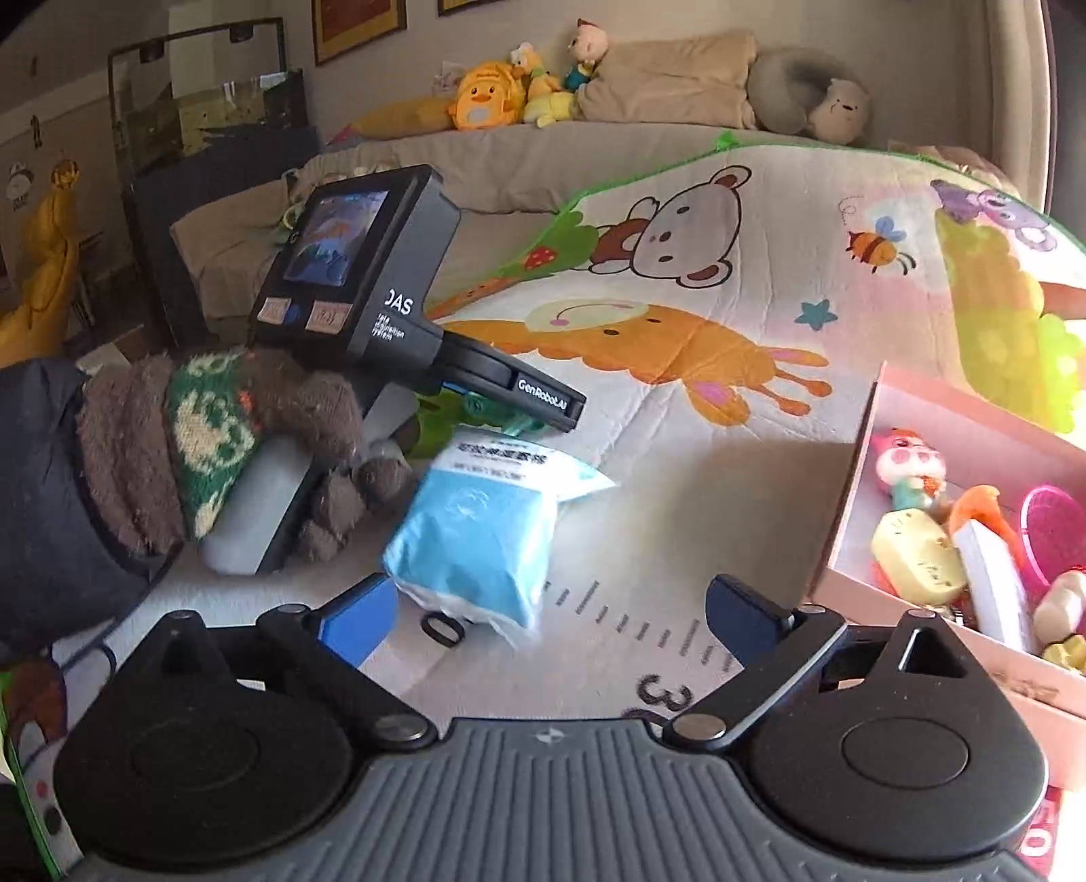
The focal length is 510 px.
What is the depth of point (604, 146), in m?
1.157
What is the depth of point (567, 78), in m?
1.216
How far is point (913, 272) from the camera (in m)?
0.391
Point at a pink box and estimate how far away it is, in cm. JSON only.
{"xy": [963, 420], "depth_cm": 24.4}
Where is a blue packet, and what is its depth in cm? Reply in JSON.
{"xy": [469, 549], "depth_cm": 20.6}
